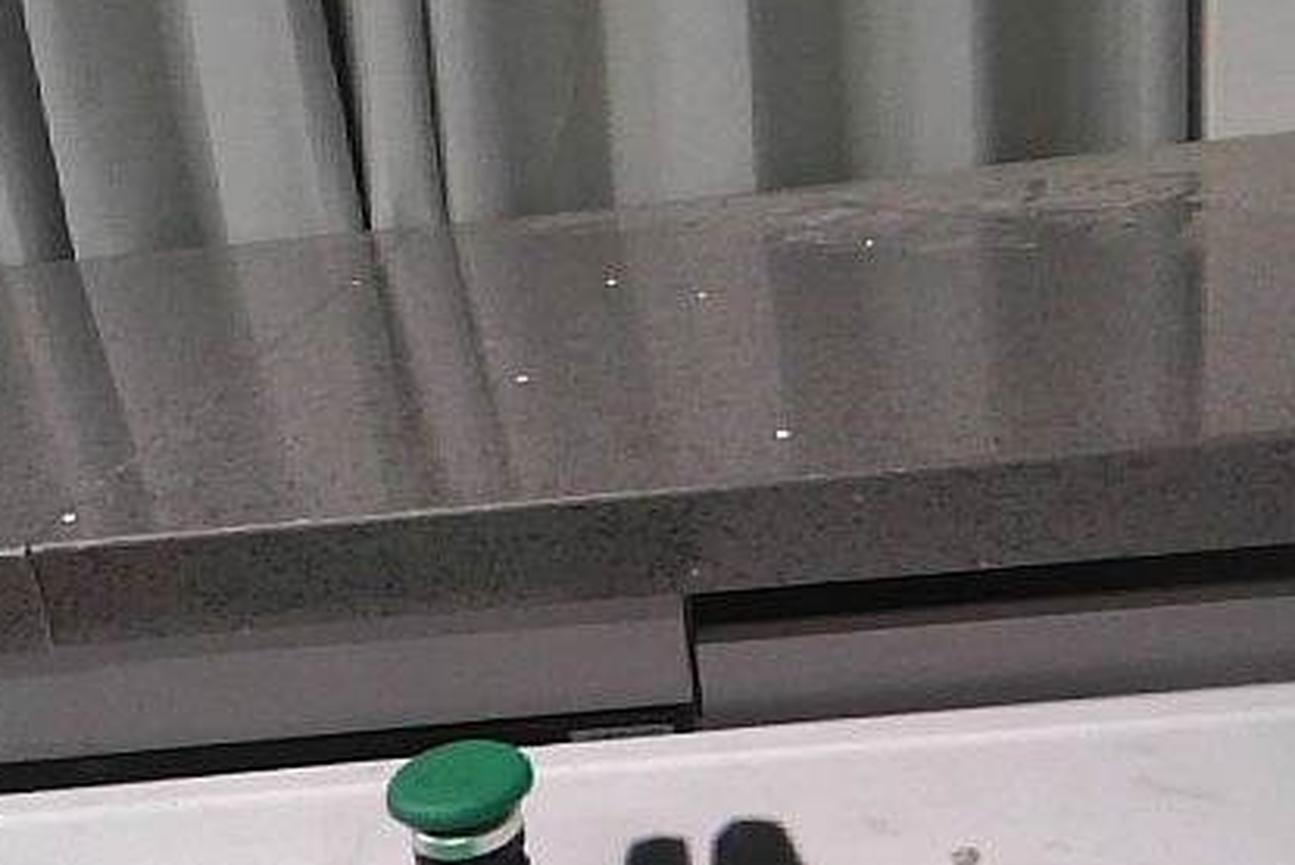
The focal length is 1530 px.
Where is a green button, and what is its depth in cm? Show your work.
Pixel: (463, 788)
Endpoints: (388, 788), (528, 788)
Size in pixels = 528 − 388 = 140 px
Actual size ≈ 3.7 cm
Distance from the camera = focal length × actual size ÷ size in pixels = 1530 × 3.7 ÷ 140 = 40.4 cm
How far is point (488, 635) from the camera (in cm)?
55.8
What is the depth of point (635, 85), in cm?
113.1
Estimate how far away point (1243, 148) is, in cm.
104.9
